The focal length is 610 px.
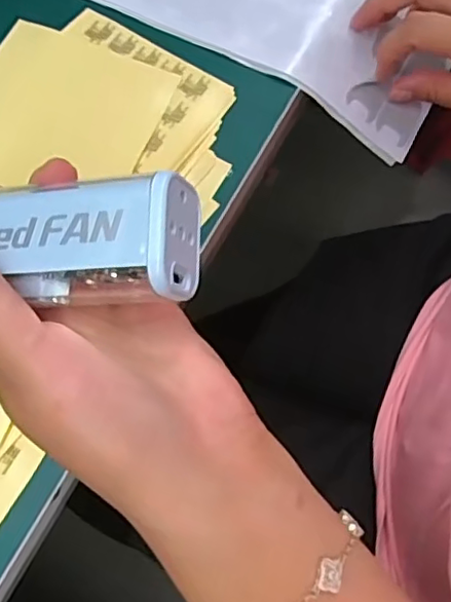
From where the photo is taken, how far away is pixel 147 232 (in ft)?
0.595

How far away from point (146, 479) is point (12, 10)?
0.999 feet

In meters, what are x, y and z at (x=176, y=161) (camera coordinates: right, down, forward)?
(-0.027, -0.076, 0.326)

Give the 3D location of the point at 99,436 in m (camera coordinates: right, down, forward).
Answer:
(-0.036, 0.038, 0.176)

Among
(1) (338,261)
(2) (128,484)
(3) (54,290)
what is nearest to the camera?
(2) (128,484)

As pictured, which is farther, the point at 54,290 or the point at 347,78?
the point at 347,78

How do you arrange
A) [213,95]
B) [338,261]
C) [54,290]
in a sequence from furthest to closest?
[338,261] → [213,95] → [54,290]

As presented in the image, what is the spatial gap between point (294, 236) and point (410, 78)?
2.349ft

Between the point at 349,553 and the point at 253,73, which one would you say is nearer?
the point at 349,553

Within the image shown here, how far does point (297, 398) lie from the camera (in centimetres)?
49.1

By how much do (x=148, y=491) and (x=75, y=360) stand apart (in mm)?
44

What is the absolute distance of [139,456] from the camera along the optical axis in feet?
0.579

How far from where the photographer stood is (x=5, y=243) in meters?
0.199

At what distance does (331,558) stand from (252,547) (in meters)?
0.031

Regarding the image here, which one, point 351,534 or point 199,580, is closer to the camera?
point 199,580

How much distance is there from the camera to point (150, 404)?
183mm

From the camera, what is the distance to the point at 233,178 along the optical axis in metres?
0.327

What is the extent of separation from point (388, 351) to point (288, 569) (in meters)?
0.327

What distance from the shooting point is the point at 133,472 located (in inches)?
6.94

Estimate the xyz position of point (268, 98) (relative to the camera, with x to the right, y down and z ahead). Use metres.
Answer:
(0.025, -0.116, 0.340)

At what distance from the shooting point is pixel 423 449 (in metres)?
0.360

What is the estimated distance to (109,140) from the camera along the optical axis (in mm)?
326

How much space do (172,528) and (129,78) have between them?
9.91 inches
